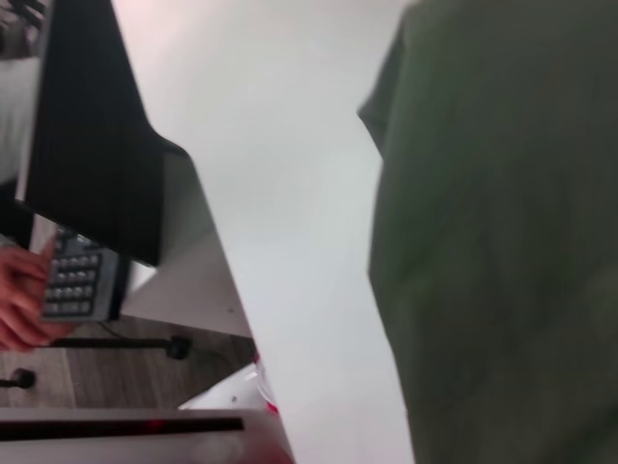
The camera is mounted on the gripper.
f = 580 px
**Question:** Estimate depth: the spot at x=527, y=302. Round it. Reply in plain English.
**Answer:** Roughly 9 inches from the viewpoint.

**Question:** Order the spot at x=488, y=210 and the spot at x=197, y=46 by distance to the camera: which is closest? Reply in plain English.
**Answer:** The spot at x=488, y=210 sits closer.

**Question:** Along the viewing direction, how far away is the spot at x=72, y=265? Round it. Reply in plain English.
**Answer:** Roughly 28 inches.

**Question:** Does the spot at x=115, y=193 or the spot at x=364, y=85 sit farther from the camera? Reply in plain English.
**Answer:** The spot at x=115, y=193 is more distant.

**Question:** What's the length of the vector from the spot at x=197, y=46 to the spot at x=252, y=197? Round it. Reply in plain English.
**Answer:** About 5 inches apart.

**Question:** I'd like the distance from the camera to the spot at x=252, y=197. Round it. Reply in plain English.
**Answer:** The spot at x=252, y=197 sits about 14 inches away.

